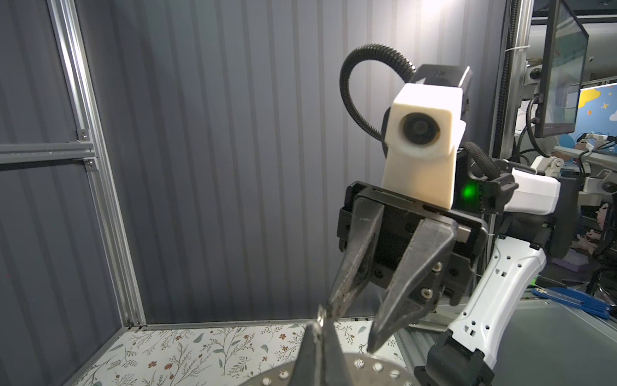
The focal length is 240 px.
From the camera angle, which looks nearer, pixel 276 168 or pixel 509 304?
pixel 509 304

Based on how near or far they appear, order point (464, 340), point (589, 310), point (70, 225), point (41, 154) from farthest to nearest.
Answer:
point (589, 310)
point (70, 225)
point (41, 154)
point (464, 340)

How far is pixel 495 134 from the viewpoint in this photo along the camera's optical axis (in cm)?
58.6

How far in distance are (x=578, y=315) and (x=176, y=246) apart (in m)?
1.107

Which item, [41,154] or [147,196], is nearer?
[41,154]

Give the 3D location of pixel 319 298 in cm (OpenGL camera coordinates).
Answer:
(3.2, -29.0, -69.4)

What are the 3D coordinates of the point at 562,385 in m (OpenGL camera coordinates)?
(0.498, -0.353, -0.437)

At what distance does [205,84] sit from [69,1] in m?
0.319

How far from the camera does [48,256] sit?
1.691 ft

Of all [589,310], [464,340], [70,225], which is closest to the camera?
[464,340]

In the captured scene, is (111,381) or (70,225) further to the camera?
(70,225)

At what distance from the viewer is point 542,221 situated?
1.204 ft

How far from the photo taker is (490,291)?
368 mm

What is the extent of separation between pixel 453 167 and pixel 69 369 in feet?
2.748

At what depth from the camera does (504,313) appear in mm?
353

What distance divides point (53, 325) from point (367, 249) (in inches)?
28.17

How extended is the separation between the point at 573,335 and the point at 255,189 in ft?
2.801

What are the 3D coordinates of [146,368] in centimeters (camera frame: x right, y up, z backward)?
(-35.9, -36.6, -53.8)

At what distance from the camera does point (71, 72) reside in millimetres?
568

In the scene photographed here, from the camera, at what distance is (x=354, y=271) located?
0.449ft

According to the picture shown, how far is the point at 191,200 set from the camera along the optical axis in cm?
64.6

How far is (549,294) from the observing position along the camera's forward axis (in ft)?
2.182

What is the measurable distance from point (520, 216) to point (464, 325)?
0.645 ft
